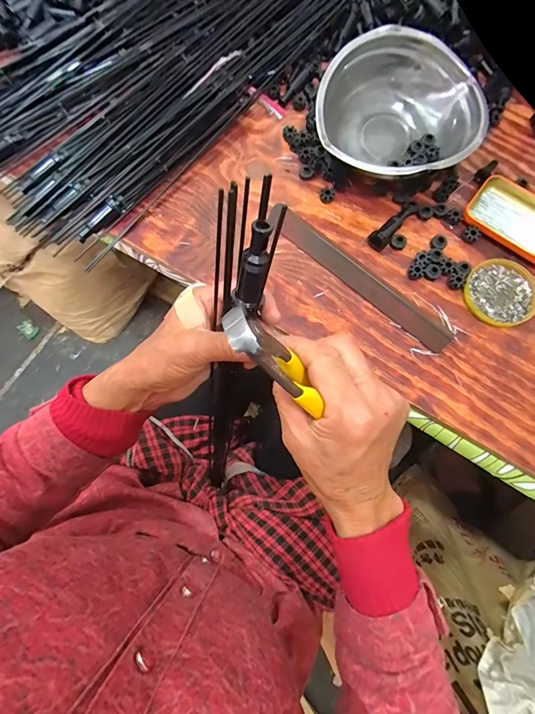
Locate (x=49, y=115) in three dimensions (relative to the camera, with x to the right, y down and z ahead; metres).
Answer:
(-0.300, -0.332, 0.514)

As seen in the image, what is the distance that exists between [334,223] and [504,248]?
0.220m

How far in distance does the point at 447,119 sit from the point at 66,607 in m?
0.636

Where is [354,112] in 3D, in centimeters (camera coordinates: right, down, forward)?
(11.7, -32.9, 50.4)

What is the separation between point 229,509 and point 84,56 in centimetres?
65.3

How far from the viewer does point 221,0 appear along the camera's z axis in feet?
1.796

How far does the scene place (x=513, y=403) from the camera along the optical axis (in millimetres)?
420

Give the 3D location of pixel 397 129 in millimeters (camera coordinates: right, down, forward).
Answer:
(180, -313, 514)

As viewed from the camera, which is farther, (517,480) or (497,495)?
(497,495)

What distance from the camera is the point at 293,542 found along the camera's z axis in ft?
1.511

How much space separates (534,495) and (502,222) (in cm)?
34.0

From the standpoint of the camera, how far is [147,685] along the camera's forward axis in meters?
0.194

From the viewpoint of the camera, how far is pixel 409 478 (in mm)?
1049

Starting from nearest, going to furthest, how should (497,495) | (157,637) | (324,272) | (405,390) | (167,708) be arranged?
1. (167,708)
2. (157,637)
3. (405,390)
4. (324,272)
5. (497,495)

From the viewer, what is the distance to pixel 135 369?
0.290 metres

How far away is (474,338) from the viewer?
44.2cm

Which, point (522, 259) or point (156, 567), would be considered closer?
point (156, 567)

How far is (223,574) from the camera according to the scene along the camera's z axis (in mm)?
334

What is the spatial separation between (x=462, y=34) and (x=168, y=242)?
52.9 cm

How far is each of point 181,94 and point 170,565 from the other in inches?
22.45

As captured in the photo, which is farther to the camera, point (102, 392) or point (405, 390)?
point (405, 390)

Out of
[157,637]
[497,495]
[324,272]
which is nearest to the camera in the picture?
[157,637]

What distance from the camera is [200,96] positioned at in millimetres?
510
